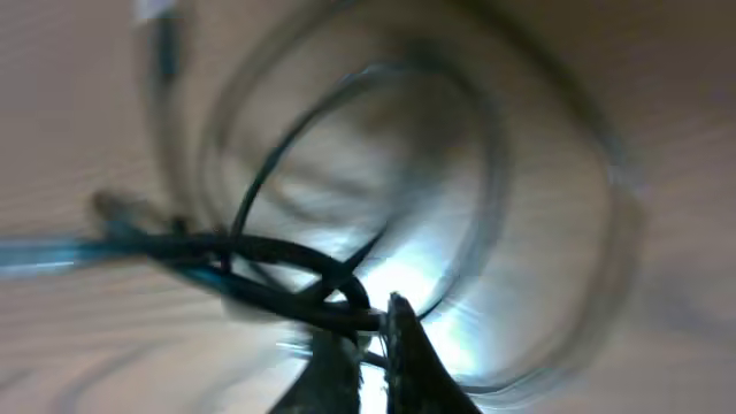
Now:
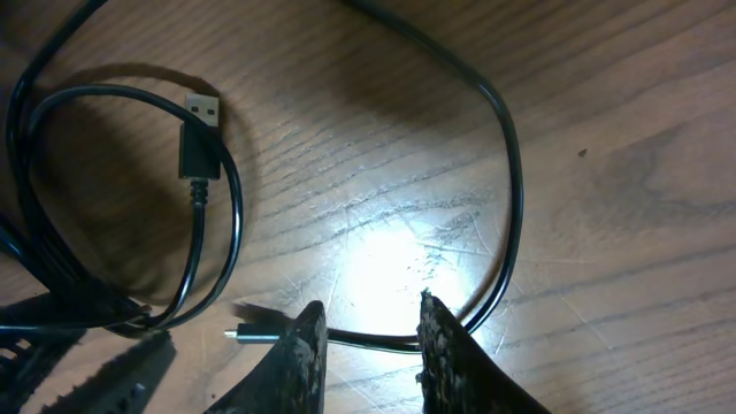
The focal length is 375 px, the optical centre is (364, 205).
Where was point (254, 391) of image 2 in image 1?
on the gripper
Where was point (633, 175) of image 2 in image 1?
[683, 296]
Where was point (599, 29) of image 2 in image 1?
[681, 162]
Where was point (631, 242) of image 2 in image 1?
[668, 357]
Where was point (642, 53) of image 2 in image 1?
[715, 192]
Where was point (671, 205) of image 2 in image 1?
[713, 332]
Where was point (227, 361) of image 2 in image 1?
[252, 375]
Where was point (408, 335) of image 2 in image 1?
hidden
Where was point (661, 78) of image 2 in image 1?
[728, 218]
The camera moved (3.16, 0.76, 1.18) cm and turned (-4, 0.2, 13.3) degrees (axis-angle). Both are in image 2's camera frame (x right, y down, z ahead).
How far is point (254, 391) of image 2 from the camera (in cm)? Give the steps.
In image 1: it moves with the camera, so can't triangulate
Depth by eye ≈ 5.7 cm
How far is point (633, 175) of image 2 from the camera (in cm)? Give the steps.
In image 1: (683, 296)
Lens distortion: small
Without the rotation = (683, 296) rotated by (4, -0.2, -13.3) degrees = (688, 194)
Parallax in x = 688 − 633 = 55 px
Pixels from centre = 688 − 364 = 324 px
Depth = (focal length × move right − pixels from centre × move ahead) / parallax = (375 × 3.16 − 324 × 1.18) / 55 = (1185 − 382.32) / 55 = 802.68 / 55 = 14.6 cm
